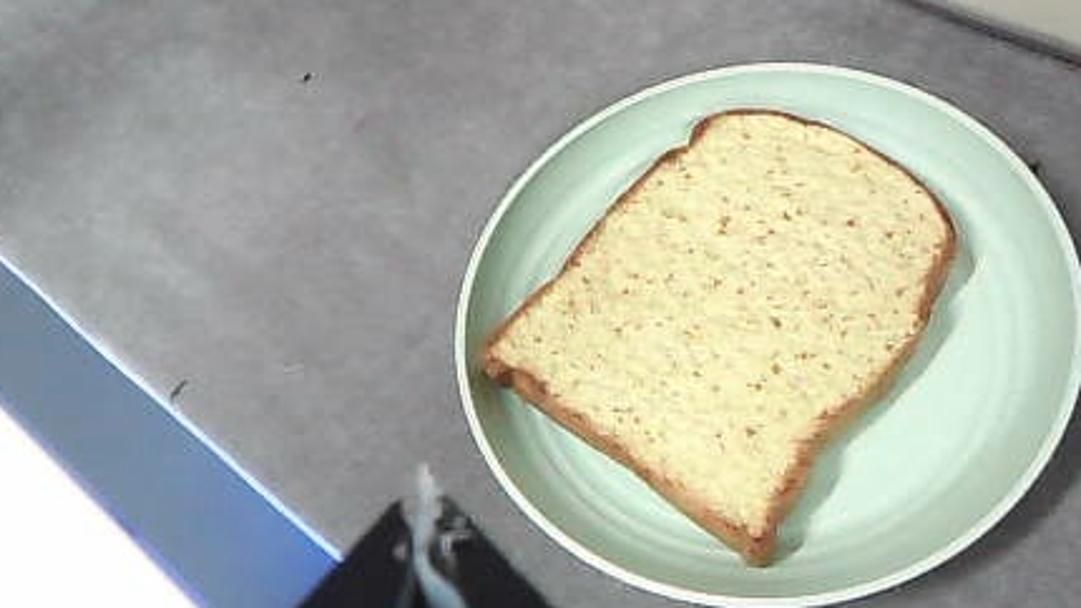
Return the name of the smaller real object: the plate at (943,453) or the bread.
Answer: bread
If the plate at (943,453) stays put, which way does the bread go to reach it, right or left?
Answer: right
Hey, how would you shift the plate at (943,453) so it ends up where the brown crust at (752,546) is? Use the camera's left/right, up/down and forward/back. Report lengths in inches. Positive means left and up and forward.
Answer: (2.4, -1.1, -0.3)
